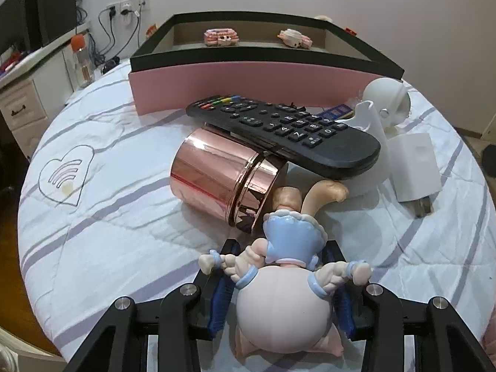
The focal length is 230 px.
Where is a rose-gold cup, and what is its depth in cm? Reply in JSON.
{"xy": [221, 176], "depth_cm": 10.3}
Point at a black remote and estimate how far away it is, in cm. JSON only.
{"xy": [328, 148], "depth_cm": 10.2}
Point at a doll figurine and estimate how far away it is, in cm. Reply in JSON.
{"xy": [283, 307], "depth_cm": 7.4}
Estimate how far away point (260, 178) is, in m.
0.104
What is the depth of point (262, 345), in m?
0.074
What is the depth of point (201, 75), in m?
0.170
